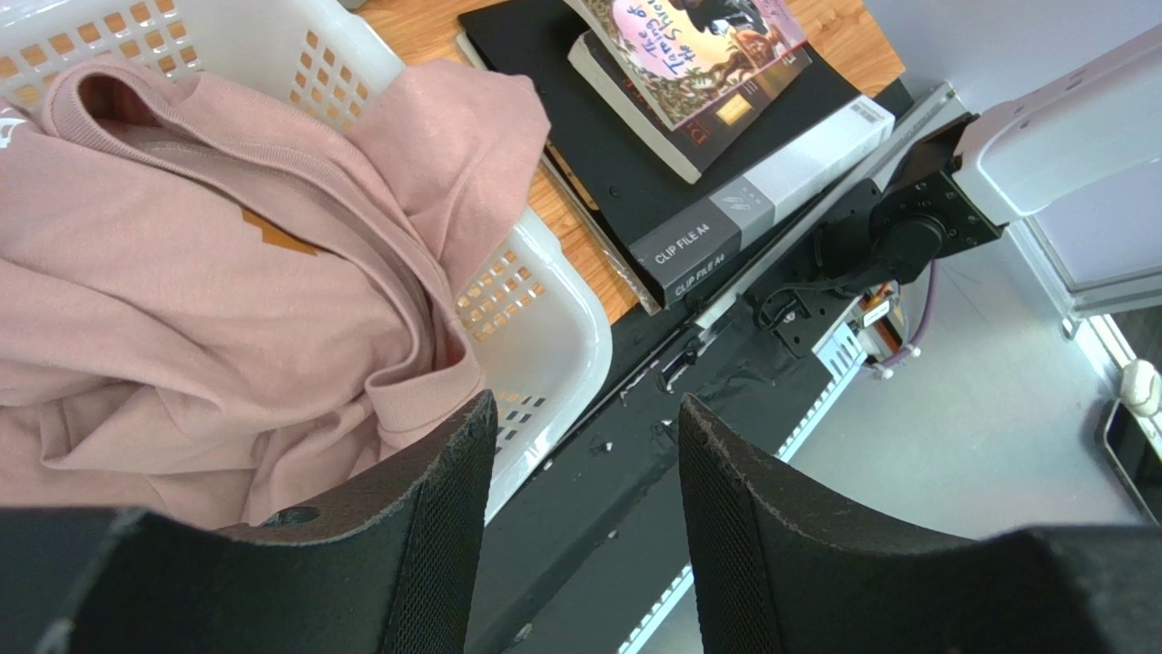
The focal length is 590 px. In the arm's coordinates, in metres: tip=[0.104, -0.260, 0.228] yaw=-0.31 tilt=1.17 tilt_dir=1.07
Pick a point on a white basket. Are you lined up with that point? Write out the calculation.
White basket: at (292, 48)
Where the gripper would land if lowered vertically: (431, 450)
Offset right in the picture ≈ -0.093 m
Offset up in the picture ≈ 0.180 m
Picture right, in the arm's axes = (cos(yaw), sin(yaw)) = (cos(-0.31), sin(-0.31)) = (0.952, -0.305)
Picture up, in the arm's axes = (-sin(yaw), cos(yaw)) = (0.305, 0.952)
Move = offset right × picture right + offset up × picture up = -0.093 × (0.952, -0.305) + 0.180 × (0.305, 0.952) = (-0.034, 0.200) m
New position = tip + move = (0.104, -0.260) + (-0.034, 0.200) = (0.070, -0.060) m
Distance to move = √((-0.034)² + 0.200²) = 0.203 m
Lined up (within 0.02 m)? 0.203 ≥ 0.02, so no
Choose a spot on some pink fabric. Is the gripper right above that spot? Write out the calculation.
Pink fabric: at (236, 352)
Where the gripper would land if lowered vertically: (431, 450)
Offset right in the picture ≈ -0.095 m
Offset up in the picture ≈ 0.031 m
Picture right, in the arm's axes = (cos(yaw), sin(yaw)) = (cos(-0.31), sin(-0.31)) = (0.952, -0.305)
Picture up, in the arm's axes = (-sin(yaw), cos(yaw)) = (0.305, 0.952)
Move = offset right × picture right + offset up × picture up = -0.095 × (0.952, -0.305) + 0.031 × (0.305, 0.952) = (-0.081, 0.058) m
New position = tip + move = (0.104, -0.260) + (-0.081, 0.058) = (0.023, -0.202) m
Distance to move = √((-0.081)² + 0.058²) = 0.100 m
Lined up (within 0.02 m)? 0.100 ≥ 0.02, so no
